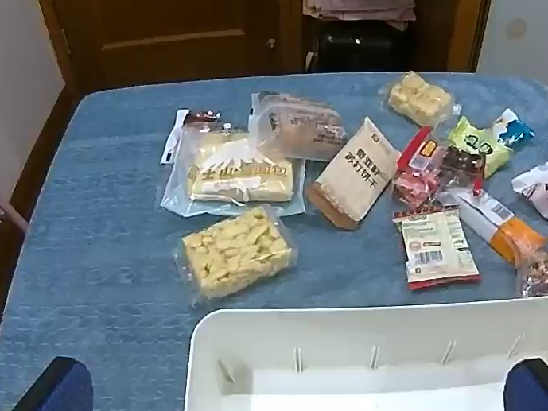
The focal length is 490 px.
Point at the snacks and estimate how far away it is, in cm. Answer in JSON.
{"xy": [355, 176], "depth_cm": 48.2}
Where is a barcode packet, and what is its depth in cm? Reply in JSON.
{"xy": [437, 248], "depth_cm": 43.7}
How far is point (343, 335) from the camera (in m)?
0.34
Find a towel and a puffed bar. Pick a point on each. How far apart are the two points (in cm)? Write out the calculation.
Towel: pixel (91, 321), depth ≈ 41.3 cm
Puffed bar: pixel (239, 252), depth ≈ 42.6 cm
Difference across the image ≈ 15.1 cm
Depth difference = 42.6 − 41.3 = 1.3 cm
Straight-line distance = √(difference across the image² + depth difference²) = √(15.1² + 1.3²) = 15.2 cm
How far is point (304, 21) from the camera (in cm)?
156.9
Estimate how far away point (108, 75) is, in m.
1.72
